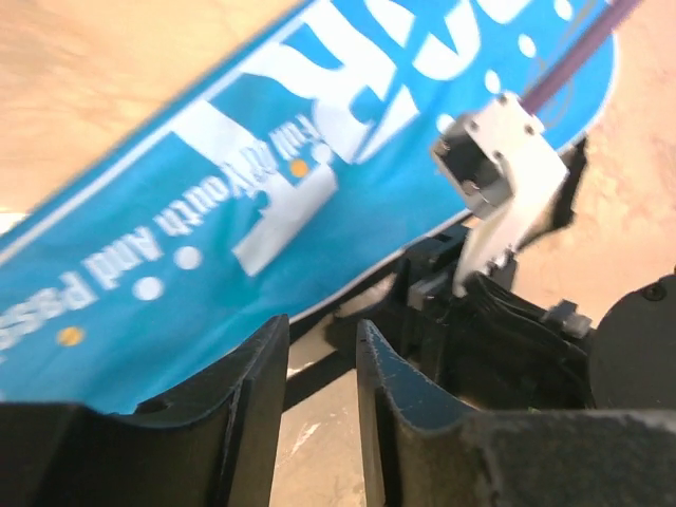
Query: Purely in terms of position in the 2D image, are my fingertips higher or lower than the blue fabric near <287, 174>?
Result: In the 2D image, the fingertips appear lower than the blue fabric near <287, 174>.
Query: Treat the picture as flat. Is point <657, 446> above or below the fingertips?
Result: In the picture, point <657, 446> is below the fingertips.
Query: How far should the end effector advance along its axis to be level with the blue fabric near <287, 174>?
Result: Something like 0.133 m.
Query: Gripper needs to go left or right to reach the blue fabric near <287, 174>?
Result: Pretty sure it's left.
